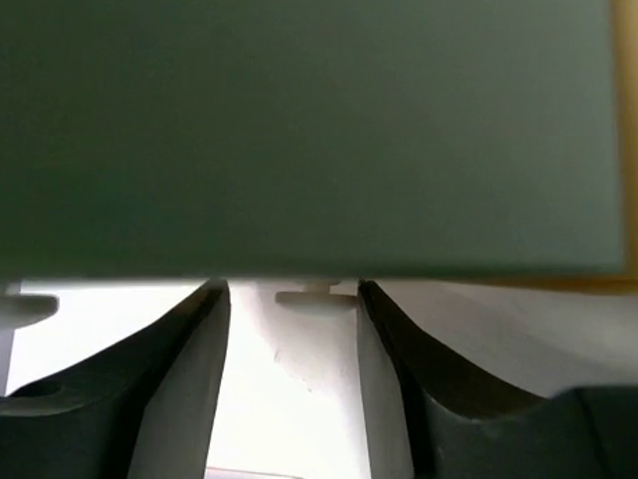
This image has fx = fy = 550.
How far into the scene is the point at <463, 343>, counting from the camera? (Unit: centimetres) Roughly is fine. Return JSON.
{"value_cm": 15}
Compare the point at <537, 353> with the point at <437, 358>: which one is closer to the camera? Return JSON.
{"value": "point at <437, 358>"}
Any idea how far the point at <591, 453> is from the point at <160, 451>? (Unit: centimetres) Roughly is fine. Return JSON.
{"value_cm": 7}
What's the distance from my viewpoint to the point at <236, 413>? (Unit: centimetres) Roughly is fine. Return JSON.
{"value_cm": 24}
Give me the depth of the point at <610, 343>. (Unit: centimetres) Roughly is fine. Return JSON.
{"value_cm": 12}
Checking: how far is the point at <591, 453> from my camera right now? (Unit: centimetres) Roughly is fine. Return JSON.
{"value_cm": 3}
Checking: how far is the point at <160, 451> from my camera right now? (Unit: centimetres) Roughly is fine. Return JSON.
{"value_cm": 8}
